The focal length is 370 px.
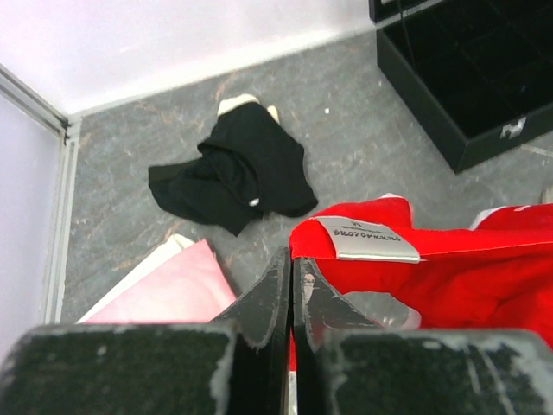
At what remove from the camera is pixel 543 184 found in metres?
0.471

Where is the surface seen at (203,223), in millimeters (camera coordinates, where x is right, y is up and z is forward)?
(-107, -24, 561)

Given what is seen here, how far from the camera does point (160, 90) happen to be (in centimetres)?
72.3

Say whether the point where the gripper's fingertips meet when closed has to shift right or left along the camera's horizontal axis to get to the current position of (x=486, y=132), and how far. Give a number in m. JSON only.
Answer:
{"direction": "right", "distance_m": 0.248}

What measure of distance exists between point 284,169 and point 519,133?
309mm

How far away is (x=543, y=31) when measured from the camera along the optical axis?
51.0cm

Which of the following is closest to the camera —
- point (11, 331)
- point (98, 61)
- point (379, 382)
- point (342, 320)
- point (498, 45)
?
point (379, 382)

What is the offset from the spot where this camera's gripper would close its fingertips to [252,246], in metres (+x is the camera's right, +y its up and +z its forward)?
(-0.040, -0.037, 0.392)

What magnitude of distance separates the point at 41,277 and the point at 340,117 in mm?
569

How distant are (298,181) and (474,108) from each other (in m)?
0.260

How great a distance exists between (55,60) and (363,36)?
53.5 centimetres

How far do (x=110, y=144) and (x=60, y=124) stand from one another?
15.9cm

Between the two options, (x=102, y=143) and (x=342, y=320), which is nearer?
(x=342, y=320)

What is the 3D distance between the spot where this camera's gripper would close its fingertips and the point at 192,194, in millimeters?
401

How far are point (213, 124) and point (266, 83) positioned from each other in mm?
118

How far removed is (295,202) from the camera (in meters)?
0.522

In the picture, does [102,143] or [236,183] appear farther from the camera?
[102,143]

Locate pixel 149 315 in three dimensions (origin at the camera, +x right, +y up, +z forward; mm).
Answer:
(-165, -141, 496)

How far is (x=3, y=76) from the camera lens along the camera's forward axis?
0.664m

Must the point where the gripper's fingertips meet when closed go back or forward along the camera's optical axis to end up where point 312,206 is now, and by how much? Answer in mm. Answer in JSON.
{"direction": "forward", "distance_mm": 387}

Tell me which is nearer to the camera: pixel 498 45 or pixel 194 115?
pixel 498 45

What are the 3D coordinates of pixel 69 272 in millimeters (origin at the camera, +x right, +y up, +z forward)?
(-324, -103, 602)

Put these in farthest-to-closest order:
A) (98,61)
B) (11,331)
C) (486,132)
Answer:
(98,61) → (11,331) → (486,132)

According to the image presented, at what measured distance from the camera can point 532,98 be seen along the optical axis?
0.489 meters

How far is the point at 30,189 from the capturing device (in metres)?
0.686

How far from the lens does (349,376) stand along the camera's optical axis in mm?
31

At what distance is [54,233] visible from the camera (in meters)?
0.658
